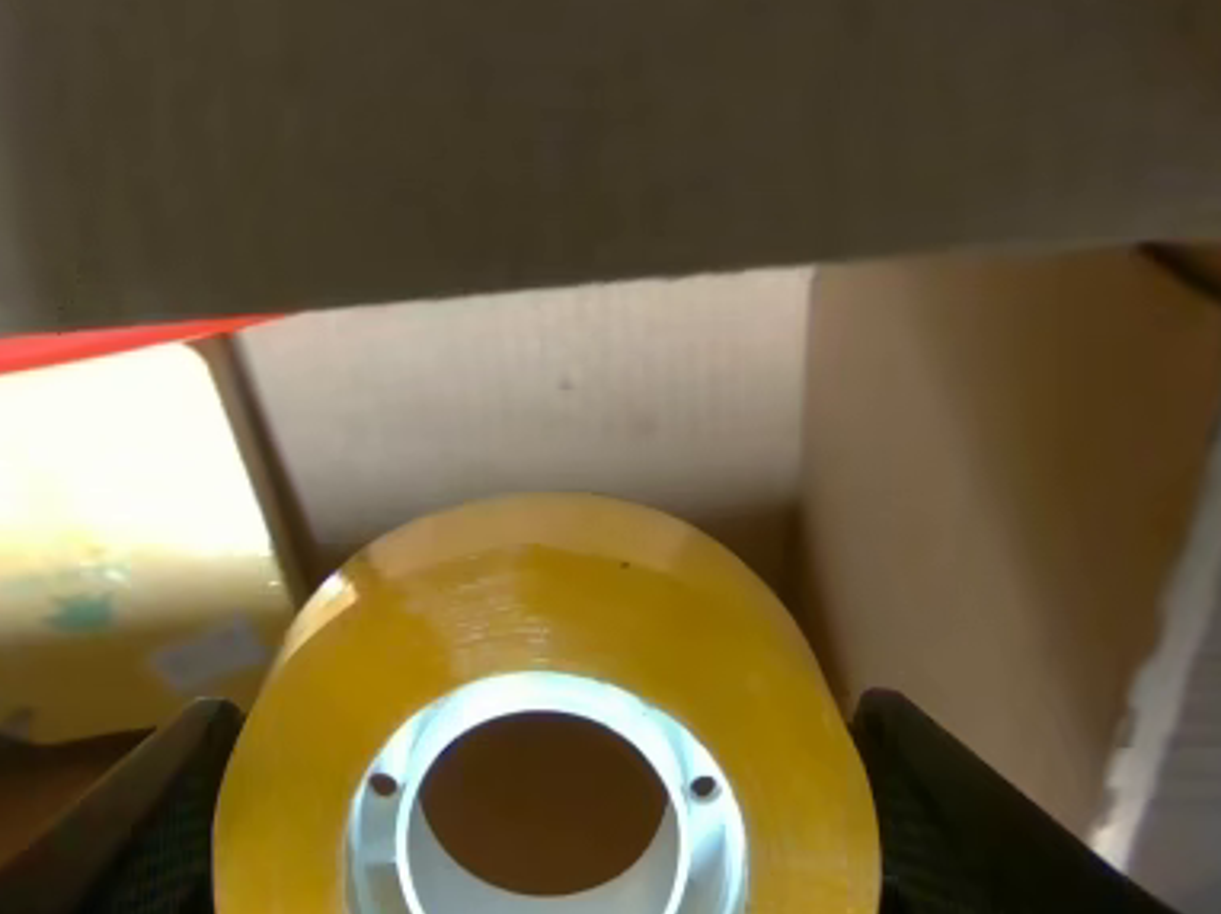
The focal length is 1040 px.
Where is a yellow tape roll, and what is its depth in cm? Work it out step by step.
Pixel: (394, 819)
Edges: (240, 738), (844, 733)
Size in pixels = √((844 - 240)² + (738 - 733)²) = 604 px
Real size ≈ 4.6 cm
Depth = focal length × real size / size in pixels = 1040 × 4.6 / 604 = 7.9 cm
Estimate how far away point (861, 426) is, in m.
0.154
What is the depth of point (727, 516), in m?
0.197
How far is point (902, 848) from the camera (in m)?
0.077
